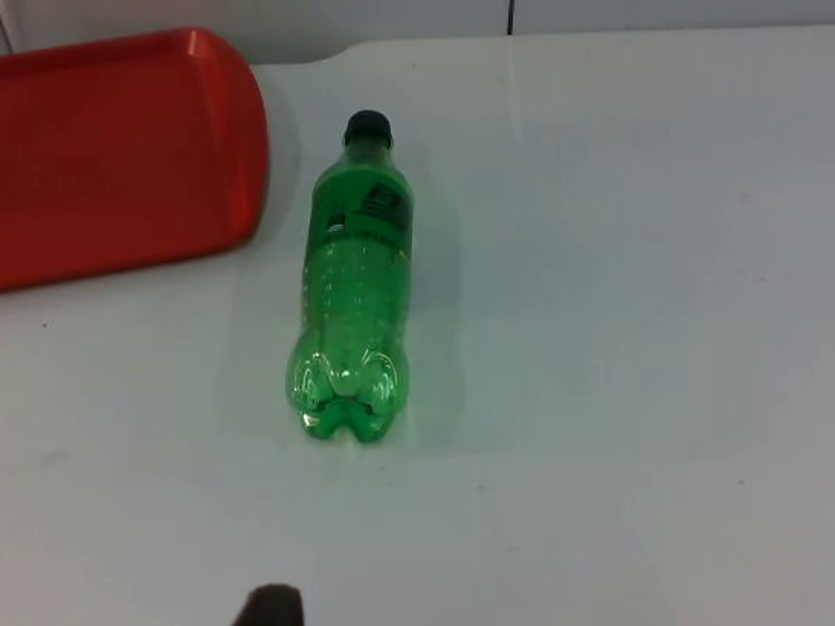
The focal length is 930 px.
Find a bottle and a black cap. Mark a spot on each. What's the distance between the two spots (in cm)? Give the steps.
Bottle: at (348, 365), depth ≈ 45.4 cm
Black cap: at (368, 125), depth ≈ 59.6 cm
Gap in the image plane ≈ 15.8 cm
Depth gap = 59.6 - 45.4 = 14.2 cm
Distance = sqrt(gap in the image plane^2 + depth gap^2) = sqrt(15.8^2 + 14.2^2) = 21.2 cm
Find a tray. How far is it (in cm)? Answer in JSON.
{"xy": [90, 159], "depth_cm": 65.3}
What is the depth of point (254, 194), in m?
0.588
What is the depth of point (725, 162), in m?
0.617
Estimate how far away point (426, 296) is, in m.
0.552
